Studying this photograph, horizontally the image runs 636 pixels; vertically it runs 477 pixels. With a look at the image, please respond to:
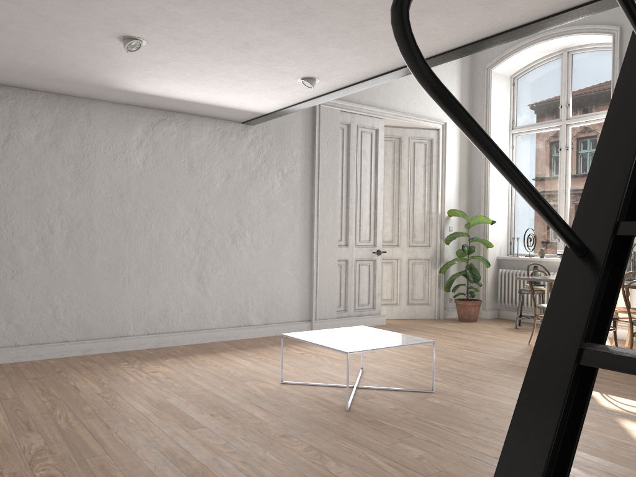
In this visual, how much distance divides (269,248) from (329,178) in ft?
4.09

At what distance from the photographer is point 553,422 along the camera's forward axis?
2.90 feet

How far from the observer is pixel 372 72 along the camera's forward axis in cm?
430

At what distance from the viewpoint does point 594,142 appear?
24.6 ft

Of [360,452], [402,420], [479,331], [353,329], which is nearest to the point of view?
[360,452]

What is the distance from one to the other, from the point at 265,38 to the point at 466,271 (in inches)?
212

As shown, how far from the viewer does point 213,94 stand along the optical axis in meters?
5.06

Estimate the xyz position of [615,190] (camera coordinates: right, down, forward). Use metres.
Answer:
(0.54, -0.10, 1.01)

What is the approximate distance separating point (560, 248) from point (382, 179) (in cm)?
275

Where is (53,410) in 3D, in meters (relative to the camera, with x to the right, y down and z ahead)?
(-1.73, 1.09, 3.60)

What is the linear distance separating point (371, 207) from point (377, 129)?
3.48ft

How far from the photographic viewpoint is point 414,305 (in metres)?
8.11

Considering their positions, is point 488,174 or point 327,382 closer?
point 327,382

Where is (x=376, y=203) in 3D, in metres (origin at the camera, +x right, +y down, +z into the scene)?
(0.80, -0.54, 7.50)

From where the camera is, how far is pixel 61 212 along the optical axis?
5.17 metres

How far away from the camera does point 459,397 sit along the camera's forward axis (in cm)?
407

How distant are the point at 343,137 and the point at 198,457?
5047 mm

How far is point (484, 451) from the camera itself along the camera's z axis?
3012 millimetres

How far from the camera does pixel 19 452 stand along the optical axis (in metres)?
2.89

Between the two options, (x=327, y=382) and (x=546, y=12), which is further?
(x=327, y=382)

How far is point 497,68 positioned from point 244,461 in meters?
7.25

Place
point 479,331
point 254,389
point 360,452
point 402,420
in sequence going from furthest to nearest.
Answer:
point 479,331 → point 254,389 → point 402,420 → point 360,452

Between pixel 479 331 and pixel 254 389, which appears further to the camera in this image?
pixel 479 331
